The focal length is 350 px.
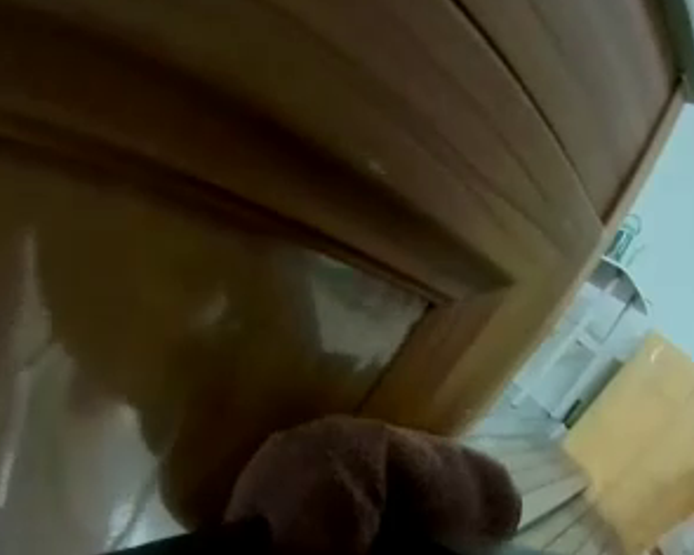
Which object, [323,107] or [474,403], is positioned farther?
[474,403]

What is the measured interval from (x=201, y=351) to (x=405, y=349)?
5.7cm

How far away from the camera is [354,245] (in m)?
0.07

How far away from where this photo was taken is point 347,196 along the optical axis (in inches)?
2.58

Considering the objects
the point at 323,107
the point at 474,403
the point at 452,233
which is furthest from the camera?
the point at 474,403

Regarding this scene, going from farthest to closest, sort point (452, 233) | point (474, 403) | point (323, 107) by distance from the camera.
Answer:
point (474, 403)
point (452, 233)
point (323, 107)

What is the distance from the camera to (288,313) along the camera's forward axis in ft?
0.25

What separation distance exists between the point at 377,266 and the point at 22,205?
67mm

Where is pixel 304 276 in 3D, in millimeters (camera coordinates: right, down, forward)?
(-9, 0, 74)

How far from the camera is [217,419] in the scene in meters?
0.08

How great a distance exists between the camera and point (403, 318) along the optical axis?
0.340 feet

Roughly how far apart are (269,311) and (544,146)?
0.246 ft

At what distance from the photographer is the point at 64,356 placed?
0.06 metres

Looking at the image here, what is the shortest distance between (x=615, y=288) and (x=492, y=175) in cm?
186.5

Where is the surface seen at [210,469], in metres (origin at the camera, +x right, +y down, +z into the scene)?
(-0.037, 0.051, 0.082)

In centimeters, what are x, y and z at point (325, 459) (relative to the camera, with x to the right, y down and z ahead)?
(-0.5, 4.9, 8.7)

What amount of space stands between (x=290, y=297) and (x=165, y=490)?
0.212 ft

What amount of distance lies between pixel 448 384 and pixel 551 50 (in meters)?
0.09

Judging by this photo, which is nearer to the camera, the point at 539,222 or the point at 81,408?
the point at 81,408

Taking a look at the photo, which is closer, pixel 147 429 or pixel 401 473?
pixel 147 429

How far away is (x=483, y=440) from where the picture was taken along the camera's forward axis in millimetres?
1086

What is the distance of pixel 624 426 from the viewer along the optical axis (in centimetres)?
145.6

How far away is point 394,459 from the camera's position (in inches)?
3.63
